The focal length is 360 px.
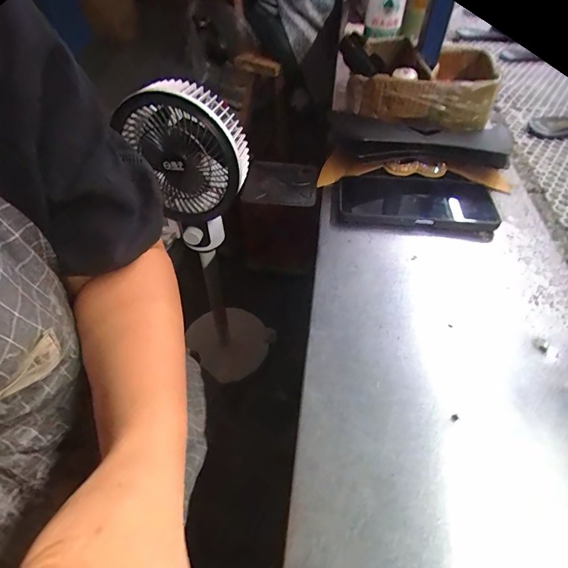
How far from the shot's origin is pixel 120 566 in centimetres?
12.6

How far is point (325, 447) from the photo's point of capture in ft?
0.764

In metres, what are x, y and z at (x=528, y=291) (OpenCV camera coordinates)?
(0.219, 0.006, 0.322)

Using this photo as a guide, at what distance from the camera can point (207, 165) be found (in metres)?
0.603

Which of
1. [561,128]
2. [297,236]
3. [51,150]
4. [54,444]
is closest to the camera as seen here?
[51,150]

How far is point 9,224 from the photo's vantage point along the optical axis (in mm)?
199

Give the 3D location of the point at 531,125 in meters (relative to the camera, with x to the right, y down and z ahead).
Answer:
(0.382, -0.244, 0.555)

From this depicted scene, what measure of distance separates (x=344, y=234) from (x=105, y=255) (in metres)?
0.224

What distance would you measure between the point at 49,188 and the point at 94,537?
179 millimetres

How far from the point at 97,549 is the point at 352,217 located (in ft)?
1.096

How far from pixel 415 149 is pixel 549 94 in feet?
1.642

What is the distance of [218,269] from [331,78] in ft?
2.436

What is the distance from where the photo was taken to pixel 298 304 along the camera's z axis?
1.241m

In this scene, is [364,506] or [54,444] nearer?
[364,506]

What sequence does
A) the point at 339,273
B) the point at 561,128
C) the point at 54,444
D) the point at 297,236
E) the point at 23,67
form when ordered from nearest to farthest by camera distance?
the point at 23,67 < the point at 54,444 < the point at 339,273 < the point at 561,128 < the point at 297,236

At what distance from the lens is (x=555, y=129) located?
52.5 centimetres

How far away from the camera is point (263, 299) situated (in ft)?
4.308

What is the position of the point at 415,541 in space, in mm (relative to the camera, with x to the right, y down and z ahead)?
(73, 143, 200)

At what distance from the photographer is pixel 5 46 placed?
6.46 inches

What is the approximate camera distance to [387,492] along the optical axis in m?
0.216

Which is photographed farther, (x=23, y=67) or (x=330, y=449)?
(x=330, y=449)

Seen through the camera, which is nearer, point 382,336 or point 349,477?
point 349,477

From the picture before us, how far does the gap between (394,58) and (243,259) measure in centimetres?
88.1
